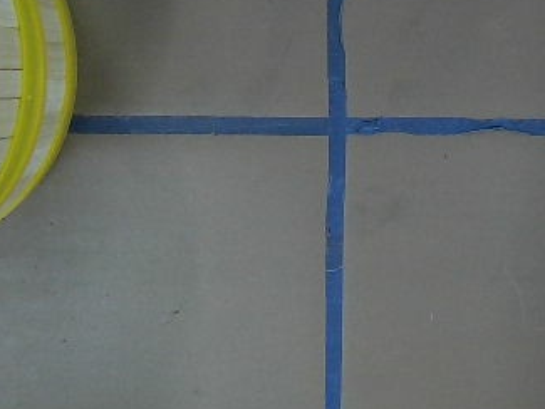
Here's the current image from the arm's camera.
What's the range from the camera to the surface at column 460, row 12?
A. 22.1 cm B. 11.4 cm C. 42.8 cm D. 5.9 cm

C.

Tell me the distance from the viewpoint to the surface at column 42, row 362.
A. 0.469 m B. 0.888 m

A.

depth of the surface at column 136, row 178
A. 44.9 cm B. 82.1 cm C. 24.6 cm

A.

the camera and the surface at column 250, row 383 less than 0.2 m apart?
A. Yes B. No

B.

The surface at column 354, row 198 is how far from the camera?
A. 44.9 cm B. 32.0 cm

A.

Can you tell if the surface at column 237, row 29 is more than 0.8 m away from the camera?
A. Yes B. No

B.

